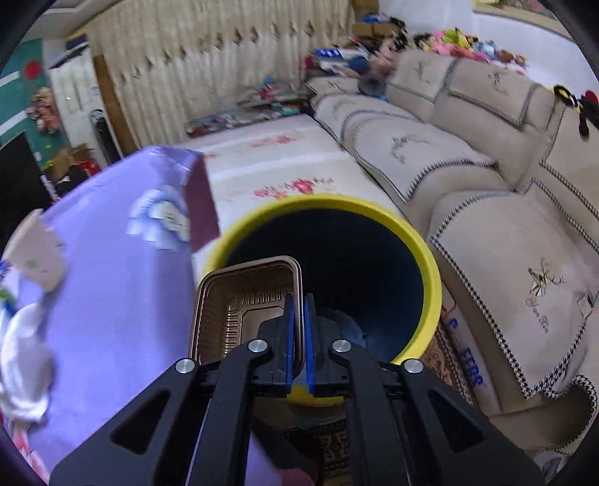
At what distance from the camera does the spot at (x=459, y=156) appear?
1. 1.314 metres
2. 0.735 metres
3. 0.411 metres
2
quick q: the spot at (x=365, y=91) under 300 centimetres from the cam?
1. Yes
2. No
1
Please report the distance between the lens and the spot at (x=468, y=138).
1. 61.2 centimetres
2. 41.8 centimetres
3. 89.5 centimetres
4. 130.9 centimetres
3
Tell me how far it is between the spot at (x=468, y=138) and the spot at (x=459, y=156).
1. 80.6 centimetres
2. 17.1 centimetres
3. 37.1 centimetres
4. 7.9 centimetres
3
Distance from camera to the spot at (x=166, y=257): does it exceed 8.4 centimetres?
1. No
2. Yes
2
